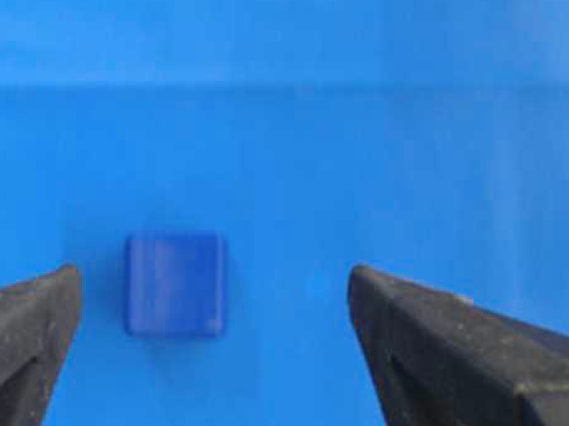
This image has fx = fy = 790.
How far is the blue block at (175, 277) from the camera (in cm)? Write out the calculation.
Actual size ~ 3.9 cm
Opposite edges: (175, 234), (175, 338)
Apparent size = 338 - 234 = 104 px
Depth = focal length * actual size / apparent size = 790 * 3.9 / 104 = 29.6 cm
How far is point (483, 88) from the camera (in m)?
0.342
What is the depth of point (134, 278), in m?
0.294
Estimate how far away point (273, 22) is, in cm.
34.4
